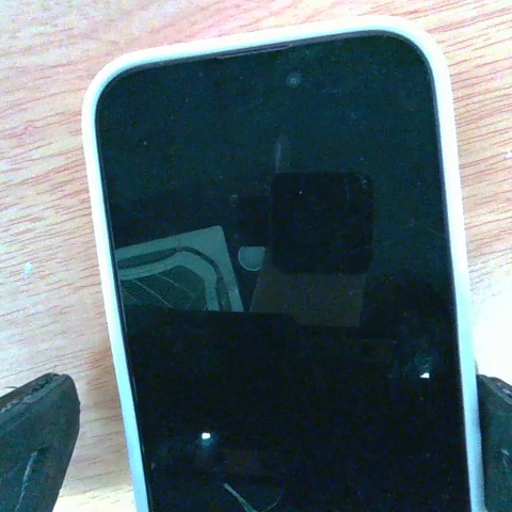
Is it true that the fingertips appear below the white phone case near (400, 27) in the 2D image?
yes
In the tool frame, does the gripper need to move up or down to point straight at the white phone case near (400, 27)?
up
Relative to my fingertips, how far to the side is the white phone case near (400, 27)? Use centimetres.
right: 2.5cm
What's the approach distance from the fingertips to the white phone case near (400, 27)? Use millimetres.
22mm
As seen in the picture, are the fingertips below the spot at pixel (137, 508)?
no
